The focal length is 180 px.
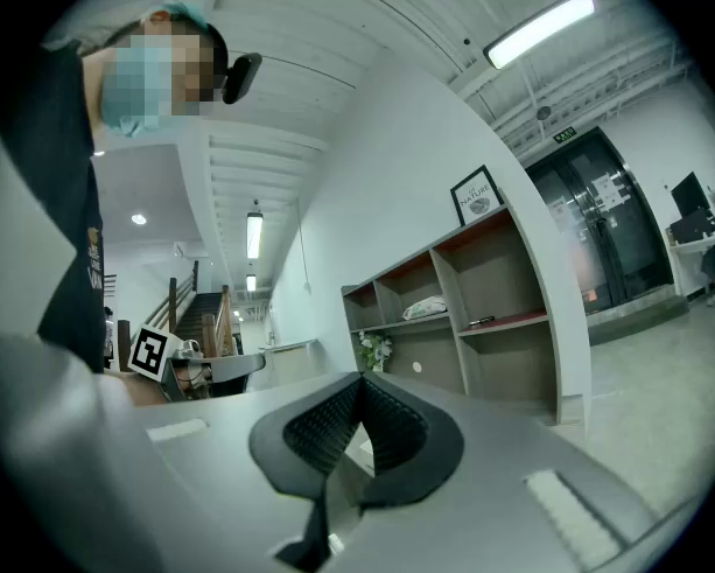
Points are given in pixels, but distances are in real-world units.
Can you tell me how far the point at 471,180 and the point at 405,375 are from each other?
87.5 cm

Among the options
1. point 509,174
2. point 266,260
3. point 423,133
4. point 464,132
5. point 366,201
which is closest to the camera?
point 509,174

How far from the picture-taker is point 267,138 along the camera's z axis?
131.7cm

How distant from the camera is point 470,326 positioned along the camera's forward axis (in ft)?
1.616

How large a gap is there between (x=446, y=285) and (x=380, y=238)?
516 mm

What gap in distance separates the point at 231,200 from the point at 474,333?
2.820 meters

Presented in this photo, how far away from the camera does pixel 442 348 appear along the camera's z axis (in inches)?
24.88

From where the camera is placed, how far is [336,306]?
1.429m

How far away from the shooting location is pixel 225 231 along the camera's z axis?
2.499 metres

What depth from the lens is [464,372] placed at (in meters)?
0.434

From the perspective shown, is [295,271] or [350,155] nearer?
[350,155]

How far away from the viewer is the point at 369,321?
3.347 feet

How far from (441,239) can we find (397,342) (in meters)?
0.555

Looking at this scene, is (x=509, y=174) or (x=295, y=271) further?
(x=295, y=271)

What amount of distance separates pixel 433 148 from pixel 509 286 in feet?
2.044

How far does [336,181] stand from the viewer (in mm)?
1309

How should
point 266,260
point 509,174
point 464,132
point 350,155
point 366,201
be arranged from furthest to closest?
point 266,260, point 350,155, point 366,201, point 464,132, point 509,174

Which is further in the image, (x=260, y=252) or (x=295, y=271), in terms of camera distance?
(x=260, y=252)

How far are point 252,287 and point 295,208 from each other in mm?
3017

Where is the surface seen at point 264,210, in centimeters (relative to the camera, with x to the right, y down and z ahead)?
(-138.2, -111.4, 232.8)

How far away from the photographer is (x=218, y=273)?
3.345 meters

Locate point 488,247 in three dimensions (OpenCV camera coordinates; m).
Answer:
(0.414, -0.123, 0.474)

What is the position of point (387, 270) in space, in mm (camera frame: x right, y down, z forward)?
(121, -66, 695)
